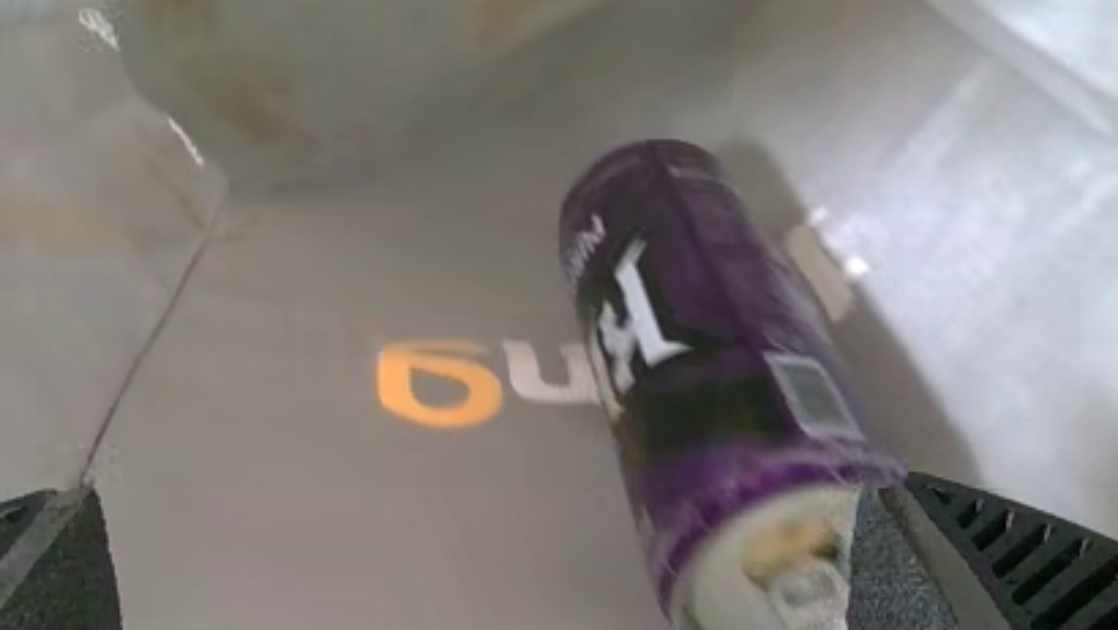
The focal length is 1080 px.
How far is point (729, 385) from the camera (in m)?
0.228
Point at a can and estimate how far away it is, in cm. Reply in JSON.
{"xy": [751, 459], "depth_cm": 21.2}
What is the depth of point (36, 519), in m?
0.104
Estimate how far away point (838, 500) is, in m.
0.210
